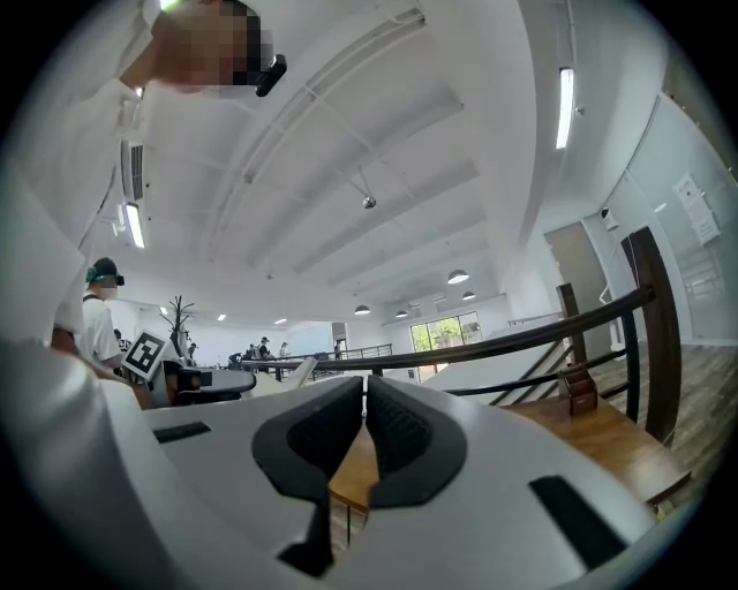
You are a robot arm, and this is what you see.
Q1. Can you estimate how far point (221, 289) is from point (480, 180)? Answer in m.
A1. Just about 6.835 m.

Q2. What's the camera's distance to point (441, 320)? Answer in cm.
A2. I'd say 654.3 cm.

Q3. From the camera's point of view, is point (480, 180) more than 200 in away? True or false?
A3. false

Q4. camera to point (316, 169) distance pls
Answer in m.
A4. Its depth is about 2.457 m.

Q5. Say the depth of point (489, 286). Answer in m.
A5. Maybe 5.812 m.

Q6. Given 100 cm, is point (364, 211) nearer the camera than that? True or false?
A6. false

